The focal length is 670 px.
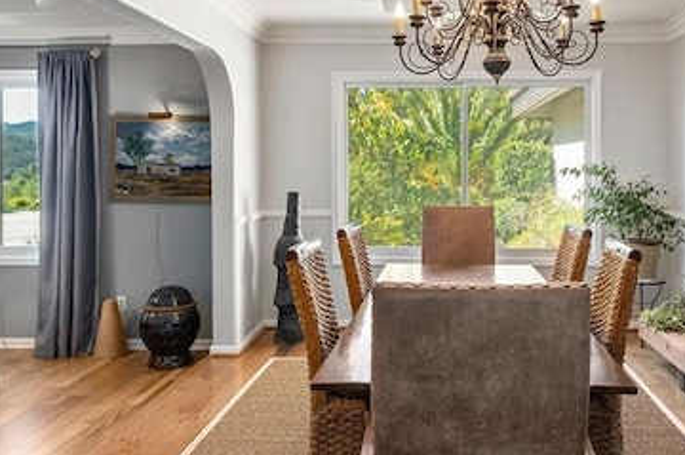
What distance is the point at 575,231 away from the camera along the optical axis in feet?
11.5

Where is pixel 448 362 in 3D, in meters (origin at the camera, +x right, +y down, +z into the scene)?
(0.25, 0.32, 1.58)

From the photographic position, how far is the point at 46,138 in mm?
4958

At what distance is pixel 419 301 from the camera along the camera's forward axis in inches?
60.9

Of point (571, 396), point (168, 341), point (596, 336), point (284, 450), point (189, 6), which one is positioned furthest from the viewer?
point (168, 341)

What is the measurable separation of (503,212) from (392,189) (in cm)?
91

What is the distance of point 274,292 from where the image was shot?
17.8ft

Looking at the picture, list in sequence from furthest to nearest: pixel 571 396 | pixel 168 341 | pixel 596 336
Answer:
pixel 168 341 > pixel 596 336 > pixel 571 396

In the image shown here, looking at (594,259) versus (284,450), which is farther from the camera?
(594,259)

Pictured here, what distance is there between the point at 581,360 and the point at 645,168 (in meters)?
3.94

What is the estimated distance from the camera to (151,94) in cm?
503

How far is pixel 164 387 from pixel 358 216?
1969 millimetres

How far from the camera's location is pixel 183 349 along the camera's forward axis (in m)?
4.66

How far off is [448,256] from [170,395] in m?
1.80

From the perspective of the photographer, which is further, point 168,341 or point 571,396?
point 168,341

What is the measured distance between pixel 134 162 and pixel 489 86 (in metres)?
2.75

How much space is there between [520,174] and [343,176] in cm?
142

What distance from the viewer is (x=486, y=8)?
2.40 m

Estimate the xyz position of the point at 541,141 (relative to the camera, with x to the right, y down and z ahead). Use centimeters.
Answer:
(160, -69, 518)

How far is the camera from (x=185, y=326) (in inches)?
182

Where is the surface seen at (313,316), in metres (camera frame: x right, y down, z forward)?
(-0.09, 0.30, 2.35)

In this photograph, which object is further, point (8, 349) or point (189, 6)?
point (8, 349)

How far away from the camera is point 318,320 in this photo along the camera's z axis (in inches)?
94.9
